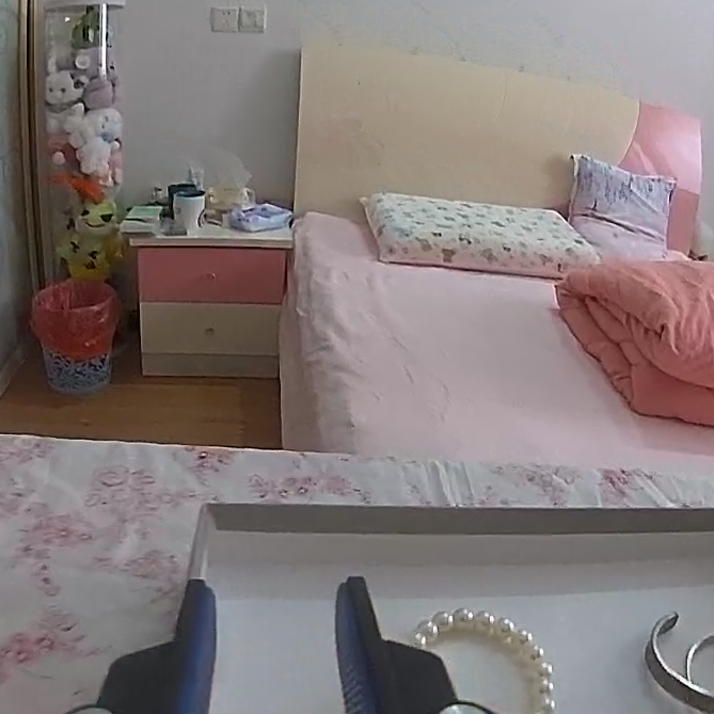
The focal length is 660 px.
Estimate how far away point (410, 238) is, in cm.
163.8
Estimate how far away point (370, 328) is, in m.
1.32
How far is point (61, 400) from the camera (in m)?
1.87
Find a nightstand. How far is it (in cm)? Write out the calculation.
Location: (210, 290)
Edges: (206, 375), (209, 226)
Size in the image = √((209 - 206)² + (375 - 226)²) = 149 px
Actual size ≈ 45.2 cm
Depth = focal length · actual size / size in the image = 660 · 45.2 / 149 = 200.2 cm
